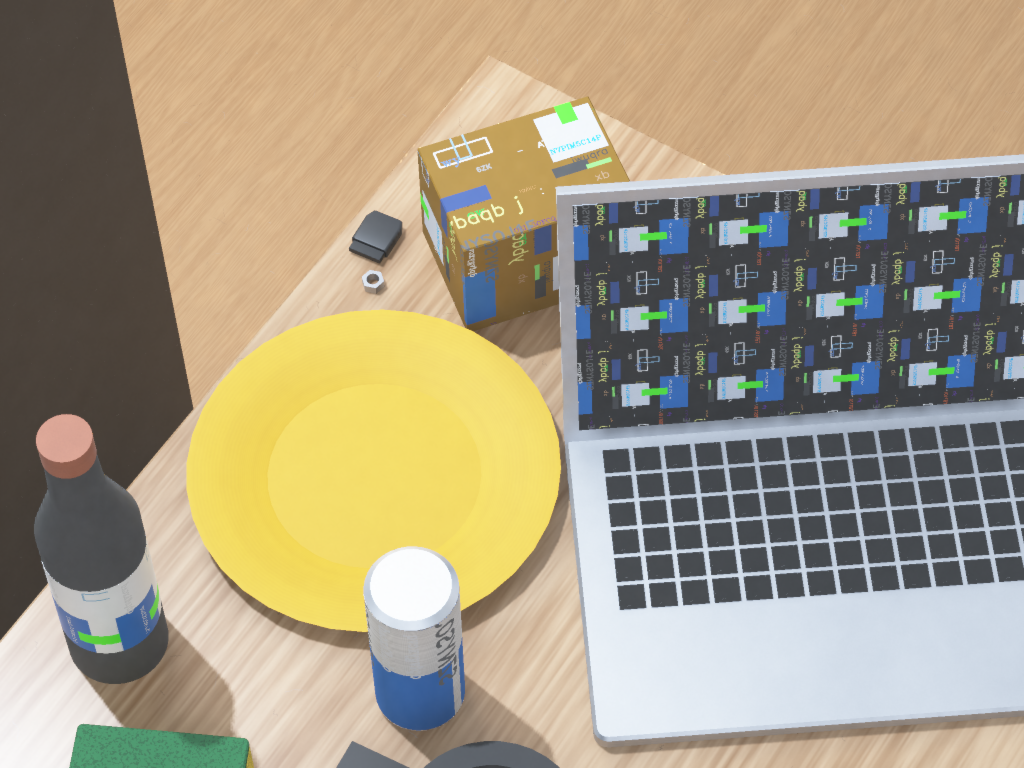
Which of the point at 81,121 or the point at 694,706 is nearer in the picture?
the point at 694,706

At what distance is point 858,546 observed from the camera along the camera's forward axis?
5.818ft

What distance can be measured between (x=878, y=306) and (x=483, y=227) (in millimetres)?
246

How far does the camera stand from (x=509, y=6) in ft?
10.31

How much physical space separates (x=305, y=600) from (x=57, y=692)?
156 mm

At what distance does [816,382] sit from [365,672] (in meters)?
0.33

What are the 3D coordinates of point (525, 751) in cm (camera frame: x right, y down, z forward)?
(0.8, 20.8, 166.5)

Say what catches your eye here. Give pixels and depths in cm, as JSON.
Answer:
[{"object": "bottle", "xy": [96, 559], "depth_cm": 162.4}, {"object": "box", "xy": [508, 206], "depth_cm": 181.5}]

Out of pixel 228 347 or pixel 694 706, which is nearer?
pixel 694 706

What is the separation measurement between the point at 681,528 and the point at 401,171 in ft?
1.08

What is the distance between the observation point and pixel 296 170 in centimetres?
302.9

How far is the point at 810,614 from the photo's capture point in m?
1.75

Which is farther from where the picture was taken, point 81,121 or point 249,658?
point 81,121

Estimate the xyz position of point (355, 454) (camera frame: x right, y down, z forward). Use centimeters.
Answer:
(-9.7, 4.4, 182.3)

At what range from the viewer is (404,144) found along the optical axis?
119.90 inches

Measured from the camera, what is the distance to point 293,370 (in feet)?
6.06

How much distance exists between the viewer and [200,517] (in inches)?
70.39

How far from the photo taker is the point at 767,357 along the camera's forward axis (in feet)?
5.85
